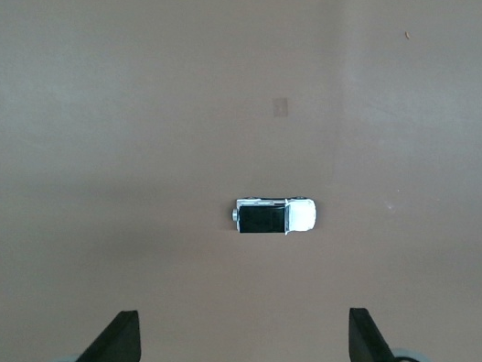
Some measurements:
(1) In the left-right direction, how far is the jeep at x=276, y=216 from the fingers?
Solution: 0.8 in to the right
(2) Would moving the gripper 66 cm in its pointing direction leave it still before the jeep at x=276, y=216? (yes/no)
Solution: no
